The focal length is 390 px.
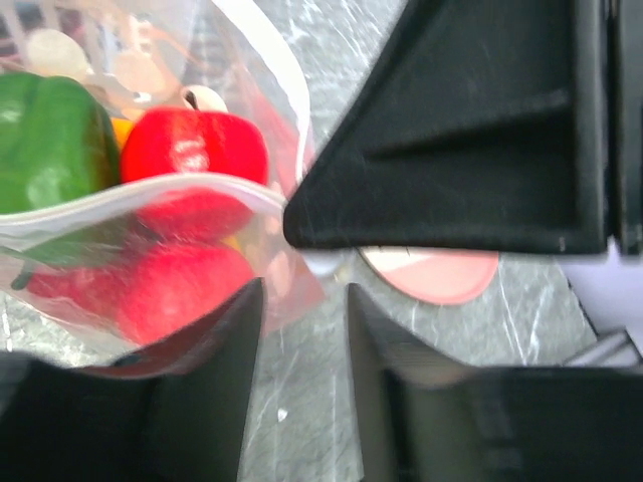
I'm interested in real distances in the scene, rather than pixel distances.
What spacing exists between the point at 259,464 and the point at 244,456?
1.4cm

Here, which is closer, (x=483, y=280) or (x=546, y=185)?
(x=546, y=185)

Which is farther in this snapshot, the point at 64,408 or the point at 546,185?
the point at 546,185

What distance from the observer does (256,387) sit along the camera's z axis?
326mm

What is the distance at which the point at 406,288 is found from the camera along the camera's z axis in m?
0.412

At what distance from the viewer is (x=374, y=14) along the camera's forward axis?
0.610 m

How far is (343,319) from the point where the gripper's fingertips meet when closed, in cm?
23.9

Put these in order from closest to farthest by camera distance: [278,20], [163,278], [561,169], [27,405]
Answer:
[27,405] < [561,169] < [163,278] < [278,20]

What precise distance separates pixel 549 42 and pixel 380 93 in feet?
0.115

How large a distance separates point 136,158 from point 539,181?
0.172m

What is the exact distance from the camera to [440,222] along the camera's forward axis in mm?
83

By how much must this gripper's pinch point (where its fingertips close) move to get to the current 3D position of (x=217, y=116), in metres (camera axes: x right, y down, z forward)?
(-0.044, -0.079, 0.040)

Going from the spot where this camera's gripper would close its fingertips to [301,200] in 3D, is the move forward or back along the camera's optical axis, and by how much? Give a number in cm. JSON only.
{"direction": "back", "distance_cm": 4.1}

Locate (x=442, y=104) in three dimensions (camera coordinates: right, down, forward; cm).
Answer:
(2.5, -2.9, 8.1)

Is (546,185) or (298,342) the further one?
(298,342)

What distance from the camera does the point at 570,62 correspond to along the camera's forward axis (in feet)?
0.213

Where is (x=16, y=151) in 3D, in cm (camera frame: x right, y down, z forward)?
(-12.7, -3.9, 16.2)

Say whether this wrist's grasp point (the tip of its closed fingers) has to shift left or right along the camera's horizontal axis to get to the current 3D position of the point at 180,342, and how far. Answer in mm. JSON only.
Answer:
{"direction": "left", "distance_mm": 25}

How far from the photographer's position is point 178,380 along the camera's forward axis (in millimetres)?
62

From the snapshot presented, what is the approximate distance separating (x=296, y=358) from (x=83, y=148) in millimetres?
241

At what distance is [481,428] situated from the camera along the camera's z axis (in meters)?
0.033

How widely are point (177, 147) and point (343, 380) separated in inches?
10.17

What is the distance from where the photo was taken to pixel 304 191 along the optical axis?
10.7cm

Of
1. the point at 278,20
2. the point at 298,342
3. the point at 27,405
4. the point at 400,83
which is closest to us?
the point at 27,405

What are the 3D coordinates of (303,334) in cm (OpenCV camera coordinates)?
(-1.5, 8.3, 35.9)

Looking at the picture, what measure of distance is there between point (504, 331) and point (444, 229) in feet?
1.404

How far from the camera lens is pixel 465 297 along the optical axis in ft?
1.431
